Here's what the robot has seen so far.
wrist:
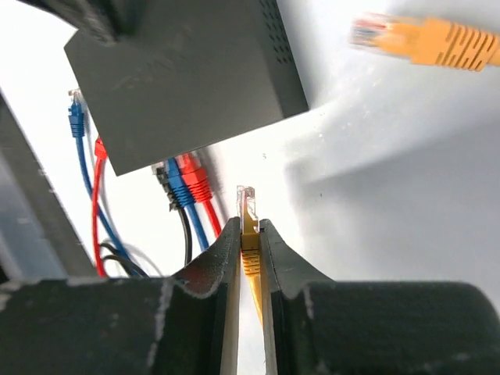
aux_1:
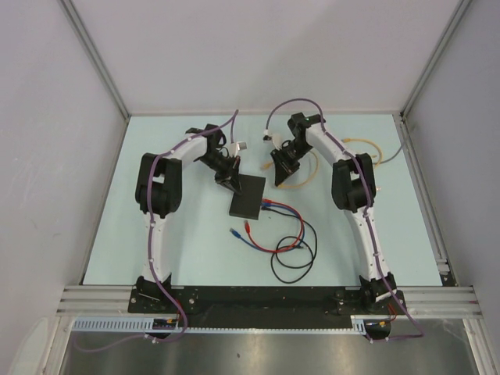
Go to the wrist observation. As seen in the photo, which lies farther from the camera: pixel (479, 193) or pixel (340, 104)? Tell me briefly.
Pixel (340, 104) is the more distant one.
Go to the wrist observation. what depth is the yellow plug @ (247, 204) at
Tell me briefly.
5.5 in or so.
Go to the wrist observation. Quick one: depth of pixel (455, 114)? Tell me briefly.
4.7 in.
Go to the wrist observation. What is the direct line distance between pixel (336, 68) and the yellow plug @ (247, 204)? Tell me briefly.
That's roughly 3.0 in.
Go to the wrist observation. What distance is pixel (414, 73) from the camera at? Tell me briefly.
Looks like 4.9 in.
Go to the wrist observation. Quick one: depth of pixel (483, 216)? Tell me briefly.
Its depth is about 4.9 in.
